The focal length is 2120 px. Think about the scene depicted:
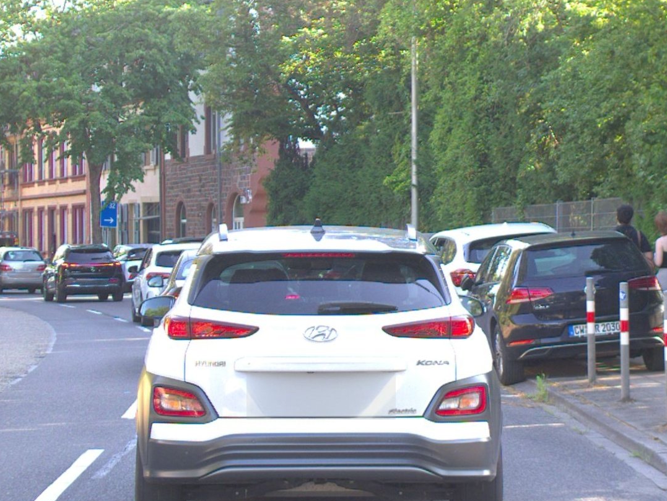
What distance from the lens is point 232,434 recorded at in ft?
31.7

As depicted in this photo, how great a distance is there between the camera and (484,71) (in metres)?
40.8

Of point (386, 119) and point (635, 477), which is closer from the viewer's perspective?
point (635, 477)

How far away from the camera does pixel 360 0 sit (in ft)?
165

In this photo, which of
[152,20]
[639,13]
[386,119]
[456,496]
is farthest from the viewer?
[152,20]

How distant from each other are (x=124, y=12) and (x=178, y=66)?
2580mm

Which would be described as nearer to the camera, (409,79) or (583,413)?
(583,413)

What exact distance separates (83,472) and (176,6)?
5865cm

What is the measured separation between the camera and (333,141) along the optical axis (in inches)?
2438

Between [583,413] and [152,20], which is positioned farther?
[152,20]

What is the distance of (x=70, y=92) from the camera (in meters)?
70.7

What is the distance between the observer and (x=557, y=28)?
34.2 metres

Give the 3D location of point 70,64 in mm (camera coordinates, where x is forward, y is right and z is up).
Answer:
(70981, -8790, 6155)

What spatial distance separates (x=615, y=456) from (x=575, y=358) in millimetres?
5816

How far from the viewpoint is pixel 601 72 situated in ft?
97.6

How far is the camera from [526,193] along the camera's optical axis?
128ft

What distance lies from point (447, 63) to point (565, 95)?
25.0 ft

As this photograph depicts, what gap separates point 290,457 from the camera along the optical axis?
9.64 m

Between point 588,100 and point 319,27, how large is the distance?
29361mm

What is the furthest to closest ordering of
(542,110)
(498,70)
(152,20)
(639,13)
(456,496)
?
(152,20), (498,70), (542,110), (639,13), (456,496)

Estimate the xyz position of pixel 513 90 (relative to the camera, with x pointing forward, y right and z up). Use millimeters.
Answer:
(39722, 3367, 2978)

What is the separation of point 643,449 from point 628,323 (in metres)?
5.39

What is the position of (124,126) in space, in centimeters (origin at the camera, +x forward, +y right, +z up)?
(7133, -702, 413)
